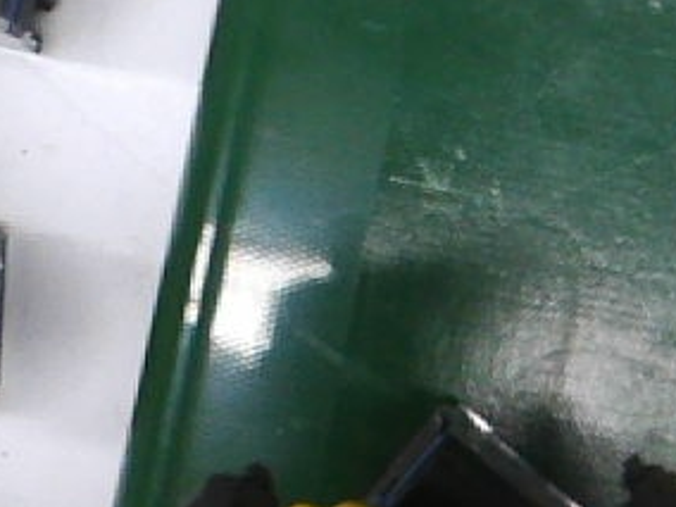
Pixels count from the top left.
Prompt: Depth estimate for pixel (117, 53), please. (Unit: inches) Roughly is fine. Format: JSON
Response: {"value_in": 10}

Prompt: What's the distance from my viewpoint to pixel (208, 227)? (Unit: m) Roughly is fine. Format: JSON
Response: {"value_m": 0.18}

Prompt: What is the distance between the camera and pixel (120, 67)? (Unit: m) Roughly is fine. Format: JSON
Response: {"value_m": 0.26}

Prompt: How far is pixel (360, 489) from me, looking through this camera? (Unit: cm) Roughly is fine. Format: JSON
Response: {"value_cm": 18}

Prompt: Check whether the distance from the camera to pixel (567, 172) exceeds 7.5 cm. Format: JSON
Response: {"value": true}

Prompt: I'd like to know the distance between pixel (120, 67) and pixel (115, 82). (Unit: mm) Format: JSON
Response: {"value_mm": 3}

